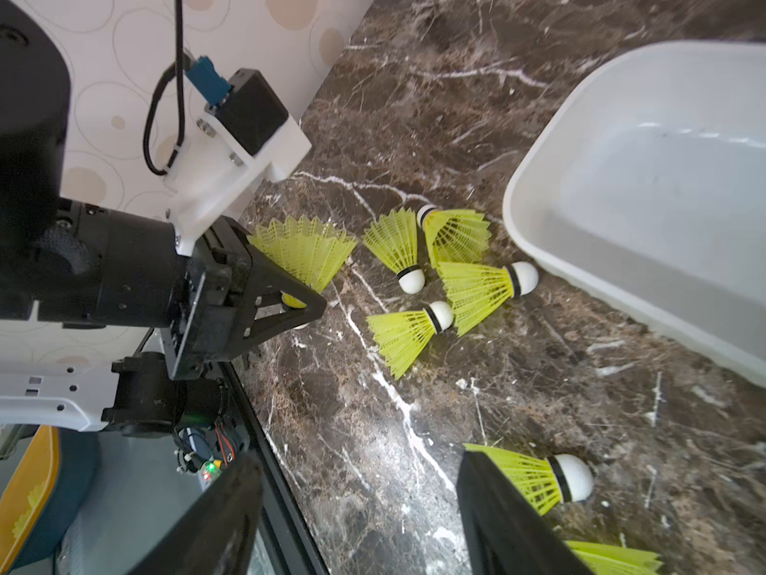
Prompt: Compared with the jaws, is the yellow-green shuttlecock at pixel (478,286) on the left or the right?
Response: Right

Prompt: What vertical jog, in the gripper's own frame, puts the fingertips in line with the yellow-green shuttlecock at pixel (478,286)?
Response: Down 0.033 m

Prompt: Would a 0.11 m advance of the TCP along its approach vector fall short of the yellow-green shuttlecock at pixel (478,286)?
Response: Yes

